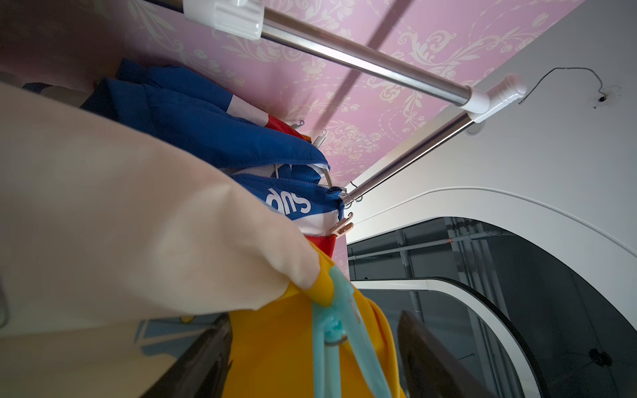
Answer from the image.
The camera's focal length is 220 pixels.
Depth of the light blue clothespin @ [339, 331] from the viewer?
9.6 cm

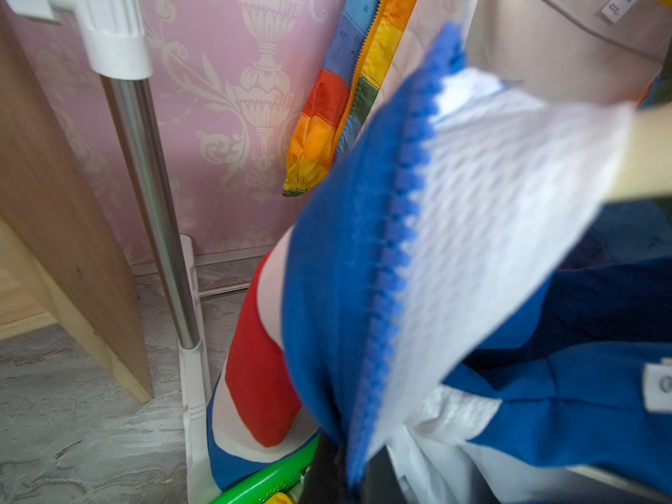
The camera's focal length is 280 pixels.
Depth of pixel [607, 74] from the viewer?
23.1 cm

